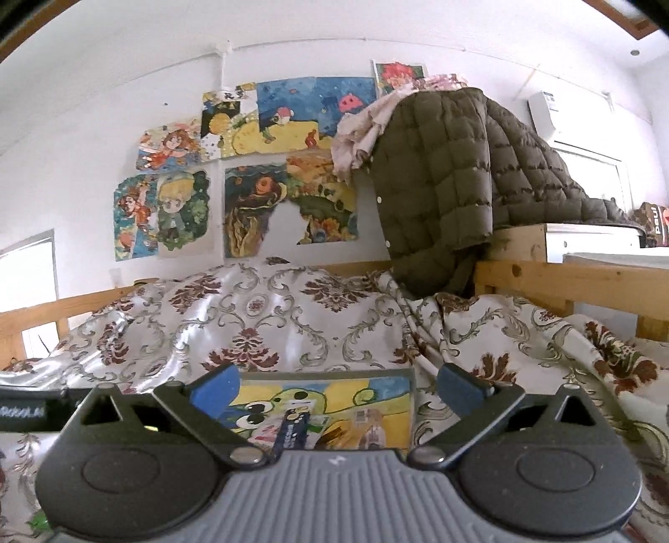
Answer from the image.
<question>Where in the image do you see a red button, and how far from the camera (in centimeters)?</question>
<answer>I can't see the red button here.</answer>
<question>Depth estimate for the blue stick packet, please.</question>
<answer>35.4 cm</answer>
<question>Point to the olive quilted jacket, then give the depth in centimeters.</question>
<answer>(452, 184), 64.9 cm</answer>
